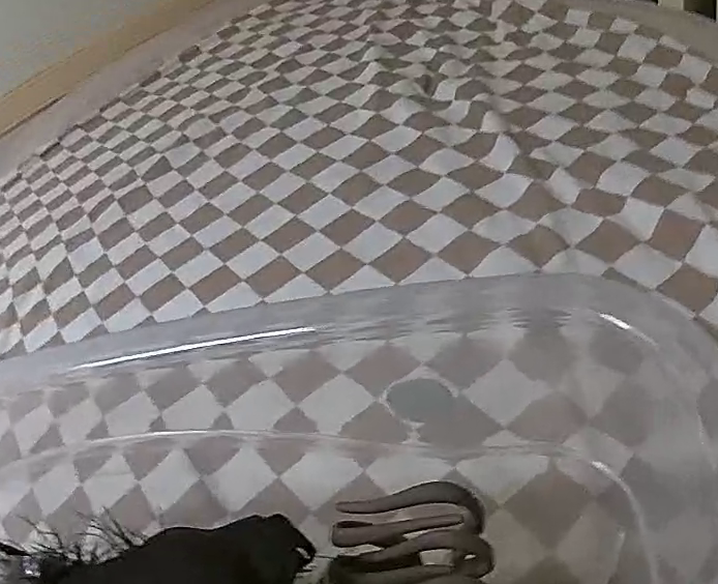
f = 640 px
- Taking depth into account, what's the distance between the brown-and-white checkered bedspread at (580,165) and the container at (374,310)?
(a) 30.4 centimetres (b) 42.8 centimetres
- b
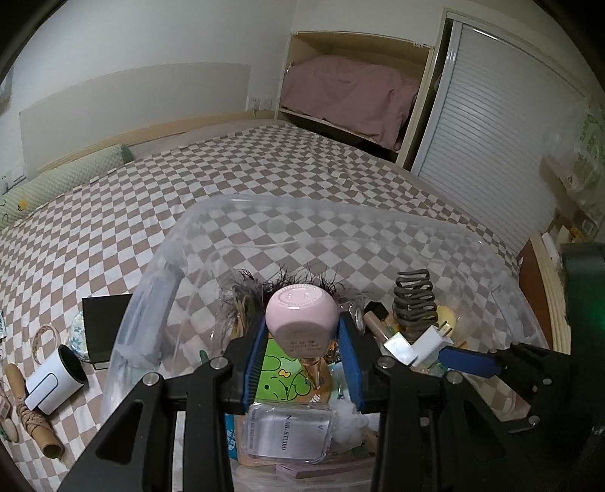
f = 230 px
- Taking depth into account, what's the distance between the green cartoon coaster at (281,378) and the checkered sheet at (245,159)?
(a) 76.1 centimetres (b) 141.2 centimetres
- a
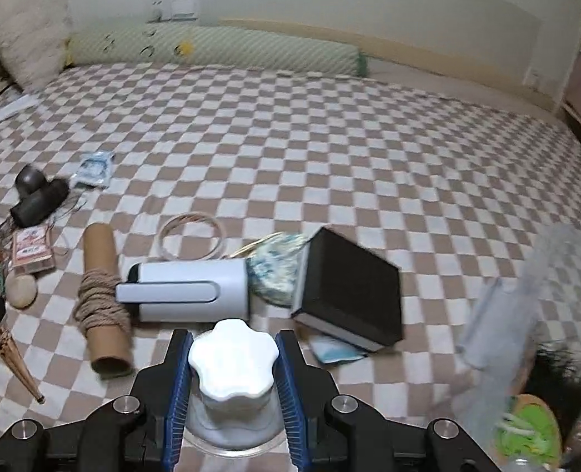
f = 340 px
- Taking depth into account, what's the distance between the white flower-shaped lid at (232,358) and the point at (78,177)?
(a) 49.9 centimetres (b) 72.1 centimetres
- a
